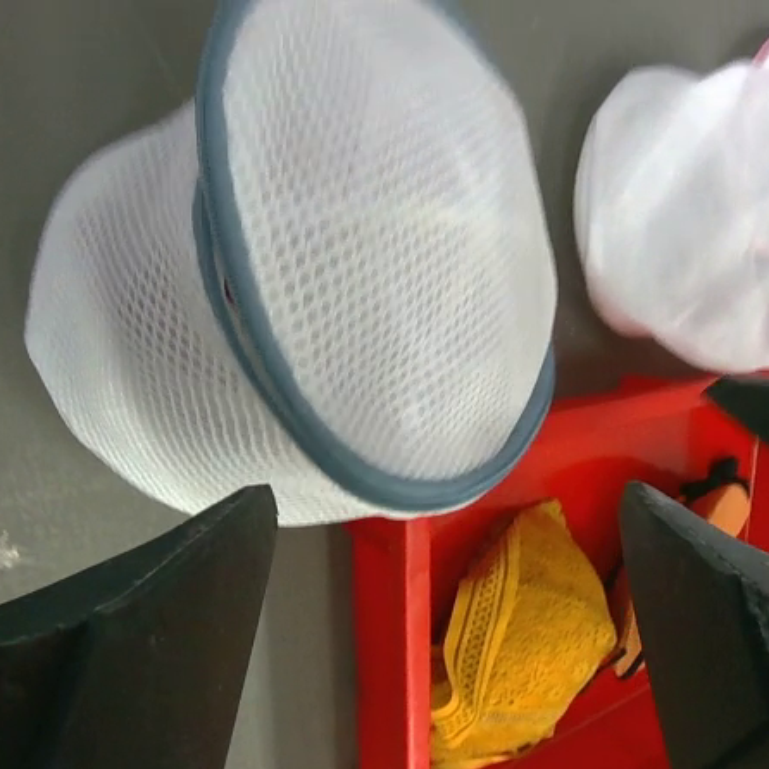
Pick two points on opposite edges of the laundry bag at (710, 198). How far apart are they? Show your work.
Actual size: about 16.5 cm
Edges: (710, 75), (710, 369)
Apparent size = 369 - 75 = 294 px
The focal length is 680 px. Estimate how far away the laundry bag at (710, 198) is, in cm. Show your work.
Distance from the camera = focal length * actual size / apparent size = 680 * 16.5 / 294 = 38.2 cm
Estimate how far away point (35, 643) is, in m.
0.065
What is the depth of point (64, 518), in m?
0.273
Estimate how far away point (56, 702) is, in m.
0.068
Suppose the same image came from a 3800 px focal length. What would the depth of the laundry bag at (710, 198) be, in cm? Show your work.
Distance from the camera = focal length * actual size / apparent size = 3800 * 16.5 / 294 = 213.3 cm
